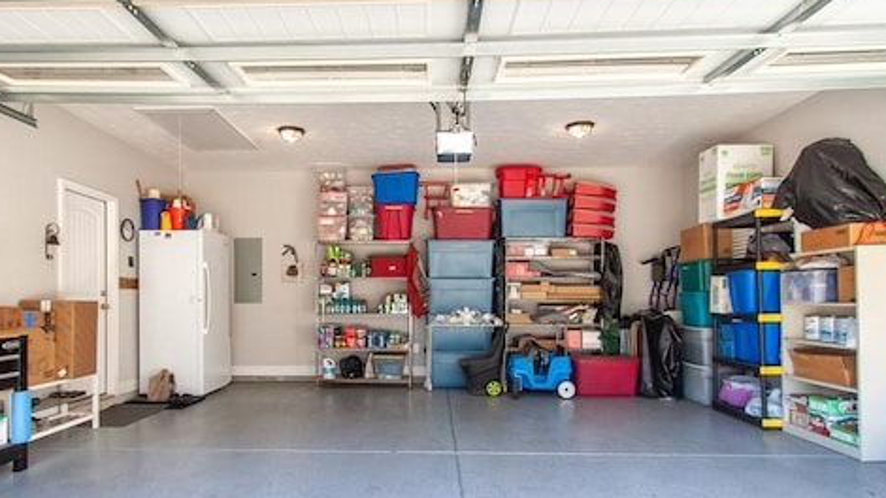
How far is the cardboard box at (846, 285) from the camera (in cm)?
355.9
